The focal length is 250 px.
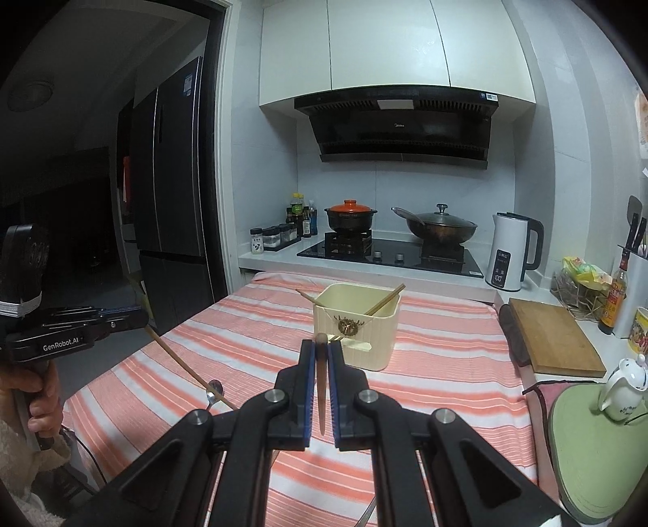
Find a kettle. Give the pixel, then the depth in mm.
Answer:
[512, 255], 602 mm

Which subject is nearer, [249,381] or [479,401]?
[479,401]

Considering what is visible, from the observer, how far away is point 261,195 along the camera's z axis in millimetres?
1146

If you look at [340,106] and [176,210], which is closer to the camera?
[340,106]

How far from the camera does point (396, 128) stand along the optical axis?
969 millimetres

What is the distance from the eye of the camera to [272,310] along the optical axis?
2.338 ft

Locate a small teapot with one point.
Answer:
(622, 389)

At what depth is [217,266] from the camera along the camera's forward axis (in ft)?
3.42

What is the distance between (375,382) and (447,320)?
31.6cm

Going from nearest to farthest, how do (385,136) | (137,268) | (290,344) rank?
(290,344) < (385,136) < (137,268)

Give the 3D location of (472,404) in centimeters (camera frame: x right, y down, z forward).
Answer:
(27.1, 21.9, 34.0)

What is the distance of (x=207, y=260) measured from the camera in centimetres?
106.2

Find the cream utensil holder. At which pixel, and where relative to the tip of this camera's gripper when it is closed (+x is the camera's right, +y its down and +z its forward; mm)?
(357,336), offset (68, 68, 324)

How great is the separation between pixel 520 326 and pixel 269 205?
1.18 meters

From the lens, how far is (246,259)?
3.430ft

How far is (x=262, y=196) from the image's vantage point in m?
1.15

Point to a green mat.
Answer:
[587,438]

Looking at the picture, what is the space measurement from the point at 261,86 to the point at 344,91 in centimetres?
44.1

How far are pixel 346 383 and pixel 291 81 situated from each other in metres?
1.25

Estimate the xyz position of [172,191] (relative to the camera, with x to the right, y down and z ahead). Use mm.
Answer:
(-761, -456, 1061)

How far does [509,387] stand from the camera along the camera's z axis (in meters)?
0.34
